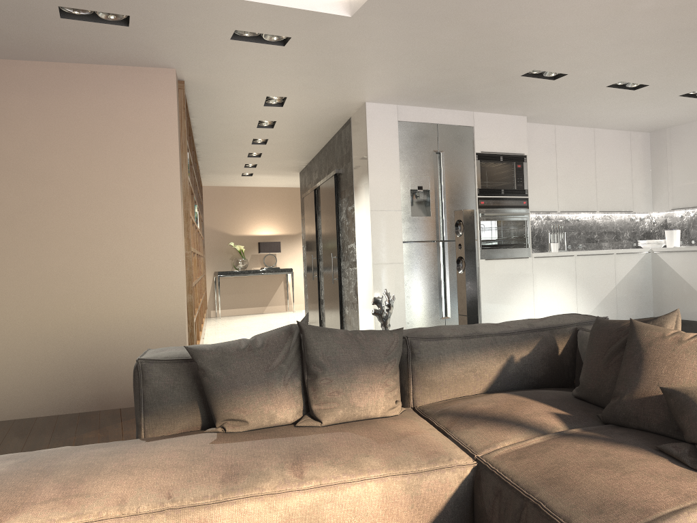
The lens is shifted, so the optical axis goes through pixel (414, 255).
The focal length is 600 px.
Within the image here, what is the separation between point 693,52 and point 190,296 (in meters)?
4.35

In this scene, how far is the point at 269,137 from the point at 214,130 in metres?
0.71

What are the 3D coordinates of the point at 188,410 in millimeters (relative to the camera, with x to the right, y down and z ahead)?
(-853, 585, 2265)

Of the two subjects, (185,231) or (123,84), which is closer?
(123,84)

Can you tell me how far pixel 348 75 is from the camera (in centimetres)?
483

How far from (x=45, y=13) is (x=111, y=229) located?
1.51m

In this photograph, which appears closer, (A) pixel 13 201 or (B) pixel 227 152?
(A) pixel 13 201

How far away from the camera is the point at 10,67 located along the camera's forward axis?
4.17 meters

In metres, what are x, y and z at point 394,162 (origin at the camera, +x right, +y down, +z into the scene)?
(-0.19, -0.90, 5.81)

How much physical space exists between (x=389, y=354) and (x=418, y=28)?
240 centimetres

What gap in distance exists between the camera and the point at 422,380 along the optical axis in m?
2.59

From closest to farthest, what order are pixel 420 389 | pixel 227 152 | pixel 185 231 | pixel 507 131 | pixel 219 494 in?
pixel 219 494
pixel 420 389
pixel 185 231
pixel 507 131
pixel 227 152

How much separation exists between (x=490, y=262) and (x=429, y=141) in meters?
1.40

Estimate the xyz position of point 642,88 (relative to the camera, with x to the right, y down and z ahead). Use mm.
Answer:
(2131, -1557, 5597)

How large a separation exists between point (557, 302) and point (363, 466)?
519 cm

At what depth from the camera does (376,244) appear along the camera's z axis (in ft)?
18.7

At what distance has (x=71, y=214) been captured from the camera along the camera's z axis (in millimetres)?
4277

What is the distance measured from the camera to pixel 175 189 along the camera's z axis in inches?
177

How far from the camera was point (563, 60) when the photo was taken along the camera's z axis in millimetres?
4675

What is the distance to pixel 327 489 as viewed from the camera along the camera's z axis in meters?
1.73

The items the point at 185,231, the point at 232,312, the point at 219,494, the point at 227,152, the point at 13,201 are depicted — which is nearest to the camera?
the point at 219,494

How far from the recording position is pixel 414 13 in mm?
3652

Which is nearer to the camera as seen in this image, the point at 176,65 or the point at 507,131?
the point at 176,65
